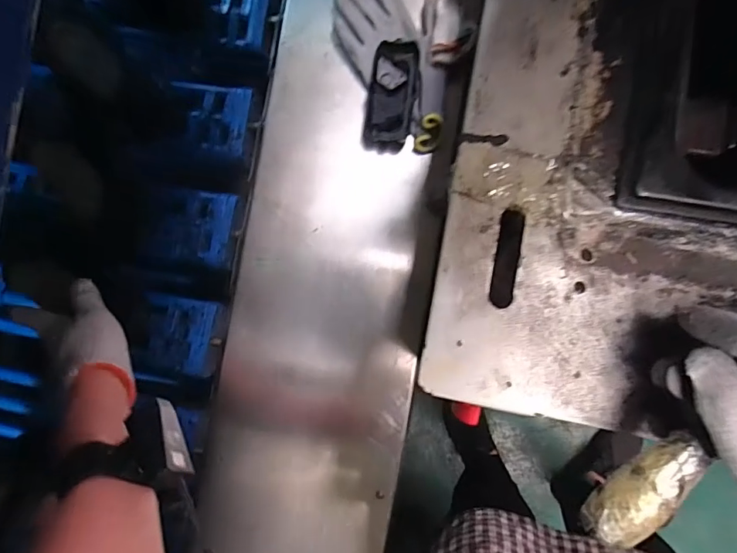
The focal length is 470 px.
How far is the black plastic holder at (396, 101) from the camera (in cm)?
53.2
